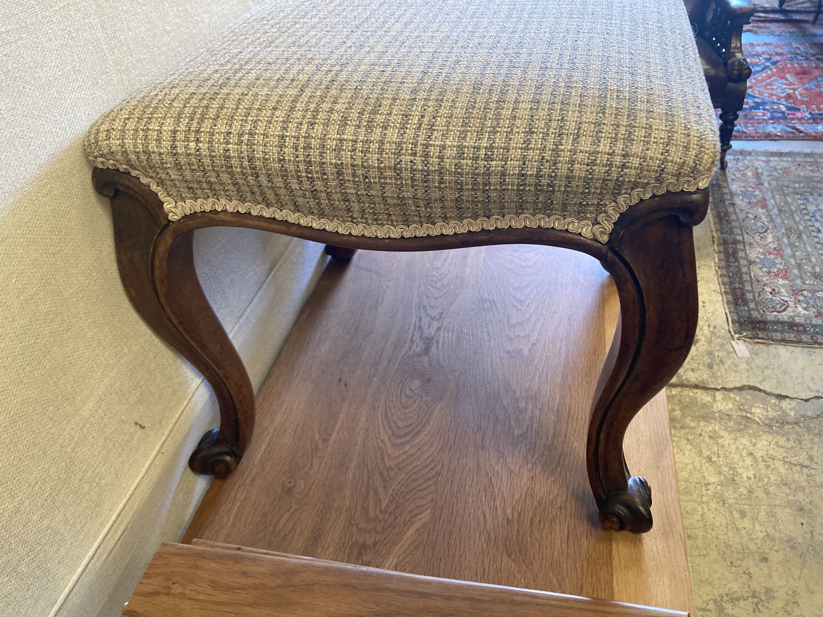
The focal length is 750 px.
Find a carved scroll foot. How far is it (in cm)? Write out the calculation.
Pixel: (629, 508)
Endpoints: (607, 529), (650, 487)
Size in pixels = √((650 − 607)² + (529 − 487)²) = 60 px
True size ≈ 5.4 cm
Distance = focal length × true size ÷ size in pixels = 750 × 5.4 ÷ 60 = 67.5 cm
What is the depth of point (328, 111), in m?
0.516
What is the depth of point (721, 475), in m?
0.850
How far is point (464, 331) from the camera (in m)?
0.913
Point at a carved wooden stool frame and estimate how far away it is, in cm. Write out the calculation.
Pixel: (623, 374)
Endpoints: (125, 288), (693, 337)
Size in pixels = √((693 − 125)² + (337 − 288)²) = 570 px
True size ≈ 44.3 cm
Distance = focal length × true size ÷ size in pixels = 750 × 44.3 ÷ 570 = 58.3 cm
